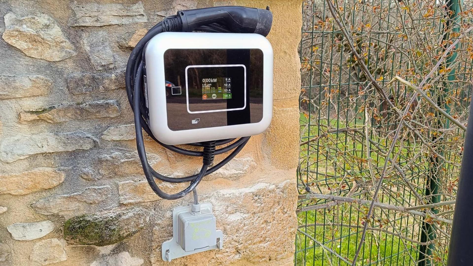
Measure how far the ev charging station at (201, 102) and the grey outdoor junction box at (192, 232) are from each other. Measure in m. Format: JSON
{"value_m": 0.3}
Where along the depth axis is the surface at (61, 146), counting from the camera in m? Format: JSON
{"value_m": 1.3}
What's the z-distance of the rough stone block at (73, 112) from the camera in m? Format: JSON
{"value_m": 1.3}
